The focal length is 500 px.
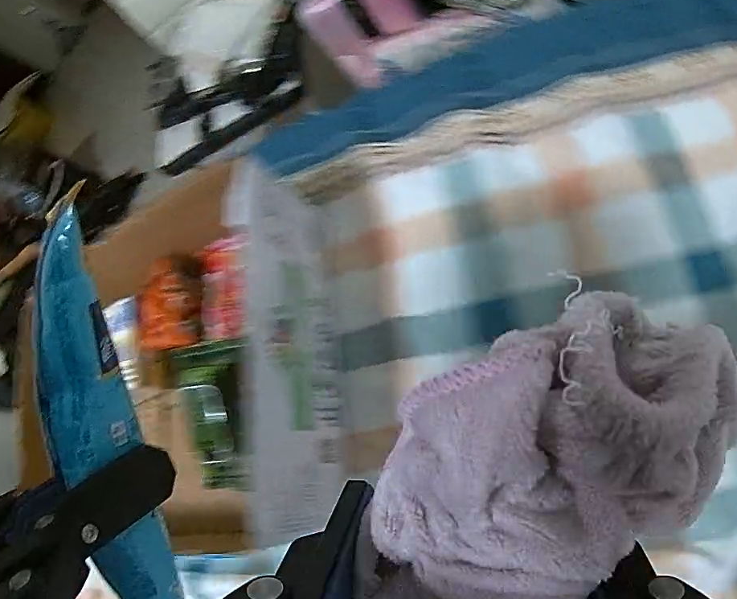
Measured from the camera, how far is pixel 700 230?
0.252 metres

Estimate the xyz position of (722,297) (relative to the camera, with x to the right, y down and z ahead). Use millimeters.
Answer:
(204, -8, 237)

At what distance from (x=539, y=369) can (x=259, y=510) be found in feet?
0.597

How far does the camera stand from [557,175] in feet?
1.009

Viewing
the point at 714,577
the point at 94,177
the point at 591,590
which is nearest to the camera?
the point at 591,590

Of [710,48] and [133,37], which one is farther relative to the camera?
[133,37]

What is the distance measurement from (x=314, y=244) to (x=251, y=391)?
0.125 metres

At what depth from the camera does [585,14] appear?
337 millimetres

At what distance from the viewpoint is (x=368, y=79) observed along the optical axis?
0.980 metres

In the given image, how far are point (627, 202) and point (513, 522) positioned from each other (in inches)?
10.64

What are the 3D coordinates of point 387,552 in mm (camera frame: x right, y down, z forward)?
(2, 47, 85)

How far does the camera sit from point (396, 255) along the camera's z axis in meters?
0.348

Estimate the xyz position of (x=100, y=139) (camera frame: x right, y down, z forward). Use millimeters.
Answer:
(-1460, -883, 2291)

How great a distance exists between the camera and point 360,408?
0.326 m

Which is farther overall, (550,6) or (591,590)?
(550,6)

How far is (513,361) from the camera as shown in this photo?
83mm

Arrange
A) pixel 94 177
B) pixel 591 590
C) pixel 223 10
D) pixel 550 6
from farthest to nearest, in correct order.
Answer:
pixel 94 177, pixel 223 10, pixel 550 6, pixel 591 590

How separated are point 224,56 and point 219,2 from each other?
0.199 m

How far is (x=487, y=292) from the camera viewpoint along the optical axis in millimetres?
309

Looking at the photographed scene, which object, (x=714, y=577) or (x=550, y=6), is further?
(x=550, y=6)

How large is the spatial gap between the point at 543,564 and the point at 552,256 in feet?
0.828

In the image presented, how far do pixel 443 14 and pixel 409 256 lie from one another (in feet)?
2.632

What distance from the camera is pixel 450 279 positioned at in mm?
323
